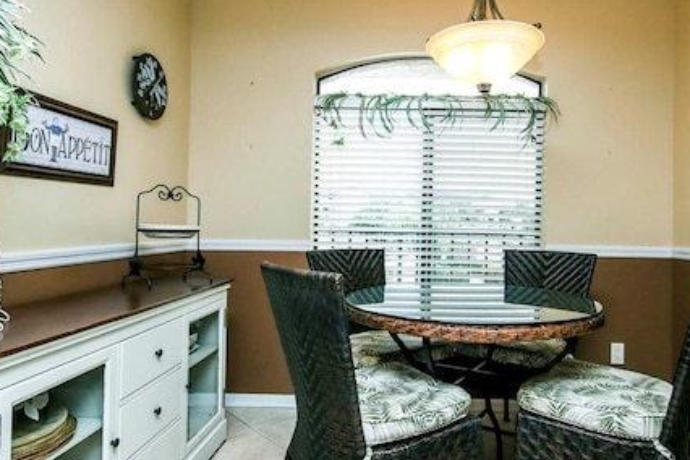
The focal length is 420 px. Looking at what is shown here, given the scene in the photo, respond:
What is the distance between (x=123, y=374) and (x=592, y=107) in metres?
2.87

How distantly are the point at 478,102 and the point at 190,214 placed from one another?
2011 millimetres

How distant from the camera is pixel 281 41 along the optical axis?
2.83 meters

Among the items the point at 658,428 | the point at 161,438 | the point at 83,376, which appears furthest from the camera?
the point at 161,438

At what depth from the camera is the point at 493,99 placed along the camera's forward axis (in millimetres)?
2645

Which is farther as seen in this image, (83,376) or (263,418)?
(263,418)

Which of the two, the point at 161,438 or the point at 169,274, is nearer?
the point at 161,438

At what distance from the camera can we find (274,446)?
2.28 metres

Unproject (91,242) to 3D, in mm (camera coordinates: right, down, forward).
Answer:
(-1107, 56, 2024)

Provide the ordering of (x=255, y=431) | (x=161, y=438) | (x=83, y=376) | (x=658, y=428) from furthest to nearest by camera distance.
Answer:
(x=255, y=431) → (x=161, y=438) → (x=83, y=376) → (x=658, y=428)

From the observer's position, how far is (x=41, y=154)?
175 cm

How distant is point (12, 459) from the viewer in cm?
115

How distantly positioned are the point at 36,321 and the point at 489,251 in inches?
89.5

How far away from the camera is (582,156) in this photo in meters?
2.58

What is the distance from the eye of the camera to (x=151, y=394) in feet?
5.43

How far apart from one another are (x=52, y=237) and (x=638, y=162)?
10.4 ft

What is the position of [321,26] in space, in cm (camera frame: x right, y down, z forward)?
(-13, -132, 281)

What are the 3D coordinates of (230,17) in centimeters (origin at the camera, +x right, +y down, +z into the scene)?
(-72, -139, 288)

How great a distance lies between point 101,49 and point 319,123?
121 centimetres

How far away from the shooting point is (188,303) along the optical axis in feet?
6.35

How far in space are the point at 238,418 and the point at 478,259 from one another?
1.78 m

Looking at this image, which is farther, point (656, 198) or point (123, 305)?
point (656, 198)

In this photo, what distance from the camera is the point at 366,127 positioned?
277 centimetres
